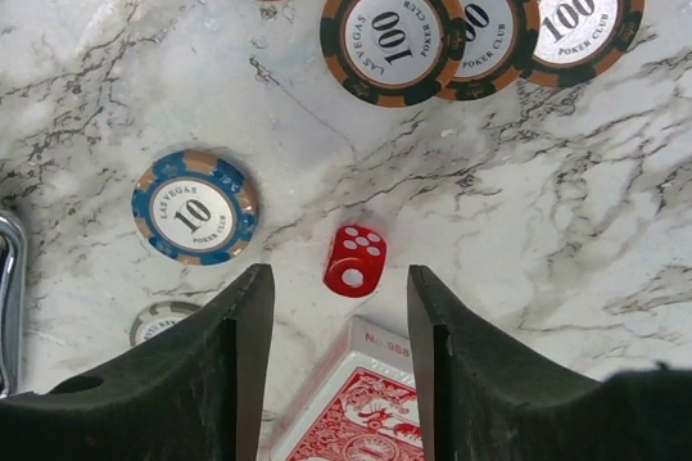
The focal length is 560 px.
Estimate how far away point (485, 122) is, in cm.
16.9
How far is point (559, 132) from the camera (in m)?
0.17
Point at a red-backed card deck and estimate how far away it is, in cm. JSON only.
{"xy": [361, 435], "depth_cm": 21.5}
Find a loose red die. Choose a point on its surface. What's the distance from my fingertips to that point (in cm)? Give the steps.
Where the fingertips would meet: pixel (343, 278), depth ~ 14.9 cm
Loose red die: pixel (356, 260), depth ~ 17.7 cm
Ahead = object depth - fingertip depth = 17.7 - 14.9 = 2.8 cm
Right of the fingertips ~ 0.3 cm
Down from the fingertips ~ -0.2 cm
Total distance = sqrt(ahead**2 + right**2 + down**2) = sqrt(2.8**2 + 0.3**2 + (-0.2)**2) = 2.8 cm
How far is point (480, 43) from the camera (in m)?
0.15
